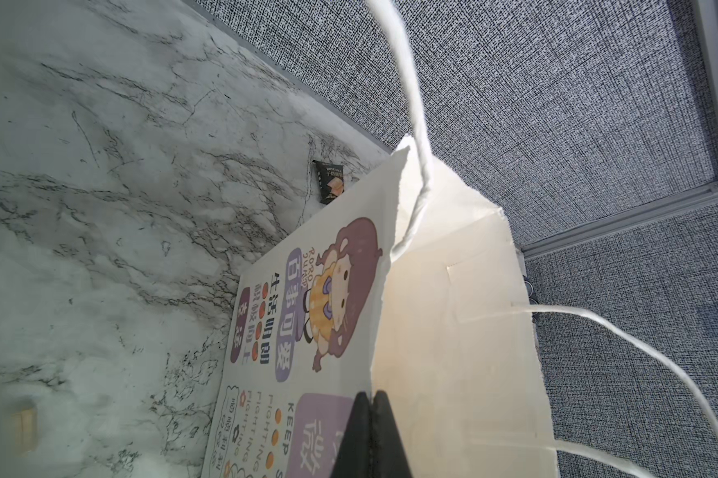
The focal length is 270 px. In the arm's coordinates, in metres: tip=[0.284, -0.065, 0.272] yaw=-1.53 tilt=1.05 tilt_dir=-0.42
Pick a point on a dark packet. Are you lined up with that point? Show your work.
Dark packet: pixel (329, 171)
Where the gripper would land if lowered straight down: (326, 406)
Error right in the image ≈ 0.116 m
Error up in the image ≈ 0.312 m
Image right, in the arm's axes = (cos(yaw), sin(yaw)) = (cos(-1.53), sin(-1.53)) = (0.041, -0.999)
Image up, in the arm's axes = (-sin(yaw), cos(yaw)) = (0.999, 0.041)
Move = error right × image right + error up × image up = 0.116 × (0.041, -0.999) + 0.312 × (0.999, 0.041) = (0.316, -0.103) m
Target = tip + move = (0.284, -0.065) + (0.316, -0.103) = (0.600, -0.168) m
Length of the move = √(0.316² + (-0.103)²) = 0.332 m
Lined up (within 0.02 m)? 0.332 ≥ 0.02, so no
